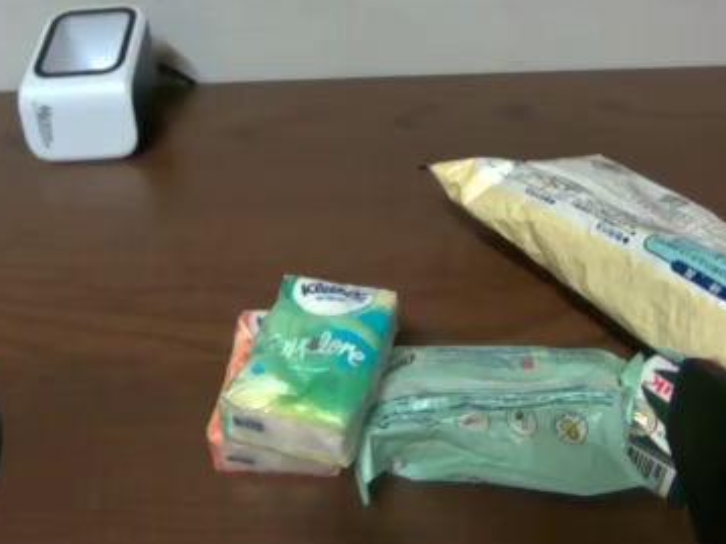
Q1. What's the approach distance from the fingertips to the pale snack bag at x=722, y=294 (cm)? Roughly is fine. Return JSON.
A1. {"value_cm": 14}

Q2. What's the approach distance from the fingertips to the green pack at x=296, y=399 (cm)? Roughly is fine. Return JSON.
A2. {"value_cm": 11}

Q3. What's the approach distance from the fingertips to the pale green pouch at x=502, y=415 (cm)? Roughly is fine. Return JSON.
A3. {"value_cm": 12}

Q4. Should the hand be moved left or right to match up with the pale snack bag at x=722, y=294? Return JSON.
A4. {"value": "right"}

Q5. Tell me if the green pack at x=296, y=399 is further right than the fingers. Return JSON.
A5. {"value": false}

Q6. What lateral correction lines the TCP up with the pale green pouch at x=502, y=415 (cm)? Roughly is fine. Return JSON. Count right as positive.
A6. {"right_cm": 7}

